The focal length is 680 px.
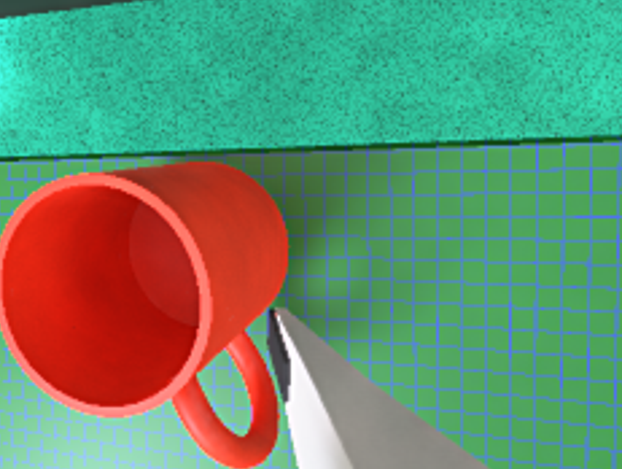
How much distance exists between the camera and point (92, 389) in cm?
20.5

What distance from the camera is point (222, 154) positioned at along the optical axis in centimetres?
27.3

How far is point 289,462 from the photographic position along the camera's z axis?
0.937 feet

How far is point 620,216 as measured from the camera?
0.250 meters
